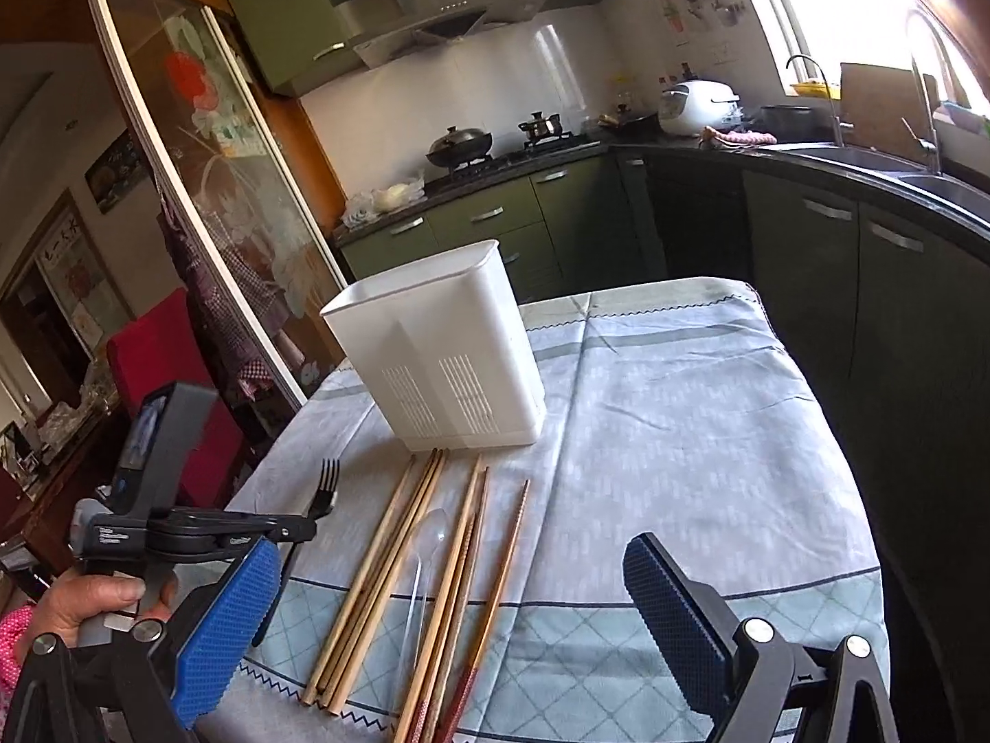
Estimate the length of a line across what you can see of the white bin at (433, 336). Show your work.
Real span ≈ 16.2 cm
Edge pixels: (405, 265), (463, 447)
Apparent span = sqrt((463 - 405)^2 + (447 - 265)^2) = 191 px
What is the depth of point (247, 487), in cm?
47.2
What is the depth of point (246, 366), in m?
1.320
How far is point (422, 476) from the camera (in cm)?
35.8
